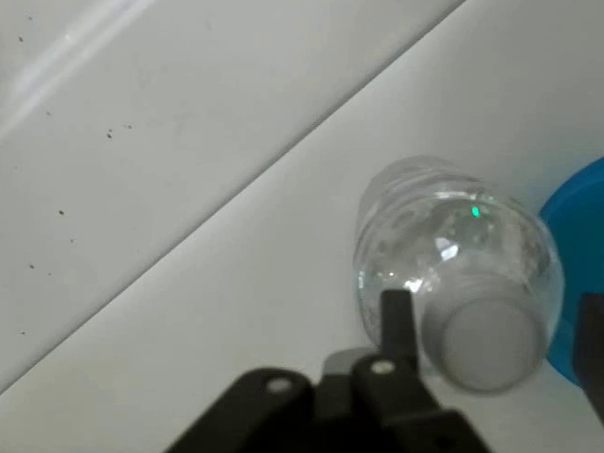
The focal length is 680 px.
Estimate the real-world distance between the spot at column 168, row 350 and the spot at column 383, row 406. 27.5 cm
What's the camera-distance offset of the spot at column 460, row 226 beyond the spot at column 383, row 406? 7.6 cm
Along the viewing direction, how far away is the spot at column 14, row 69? 38.2 cm
